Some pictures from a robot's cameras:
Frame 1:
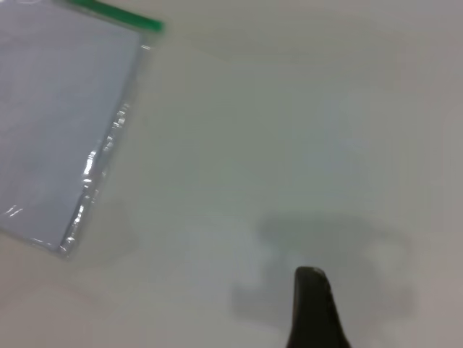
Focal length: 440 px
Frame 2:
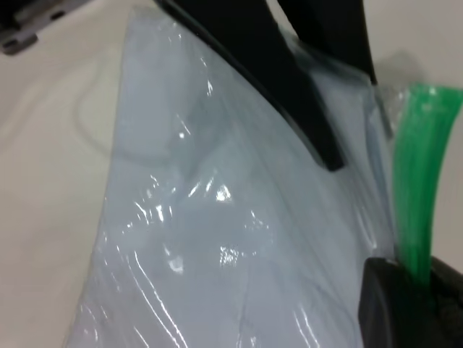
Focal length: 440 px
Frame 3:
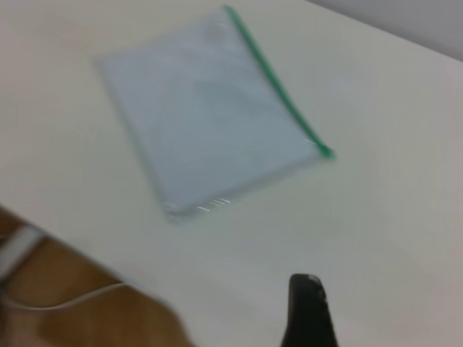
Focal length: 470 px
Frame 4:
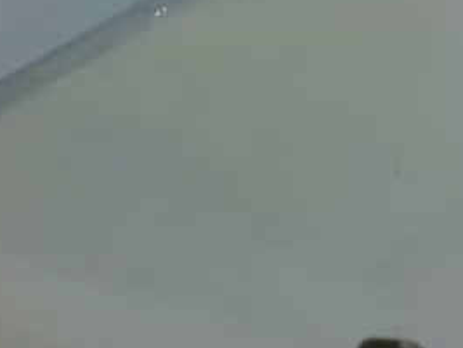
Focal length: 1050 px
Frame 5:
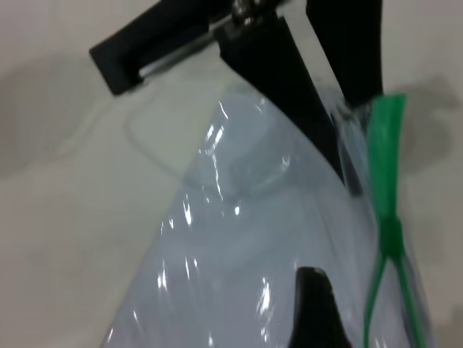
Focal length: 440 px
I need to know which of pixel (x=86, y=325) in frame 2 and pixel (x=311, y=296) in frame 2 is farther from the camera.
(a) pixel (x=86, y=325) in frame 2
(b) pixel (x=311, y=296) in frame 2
a
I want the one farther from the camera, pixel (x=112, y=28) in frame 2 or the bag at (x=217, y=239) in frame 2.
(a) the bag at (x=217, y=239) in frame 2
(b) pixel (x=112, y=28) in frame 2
b
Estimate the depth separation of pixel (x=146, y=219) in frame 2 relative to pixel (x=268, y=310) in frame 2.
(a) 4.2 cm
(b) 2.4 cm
a
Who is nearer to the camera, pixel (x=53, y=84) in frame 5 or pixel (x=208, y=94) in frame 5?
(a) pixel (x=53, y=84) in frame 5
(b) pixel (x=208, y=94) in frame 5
b
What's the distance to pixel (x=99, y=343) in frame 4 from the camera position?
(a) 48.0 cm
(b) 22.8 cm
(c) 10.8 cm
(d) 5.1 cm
a
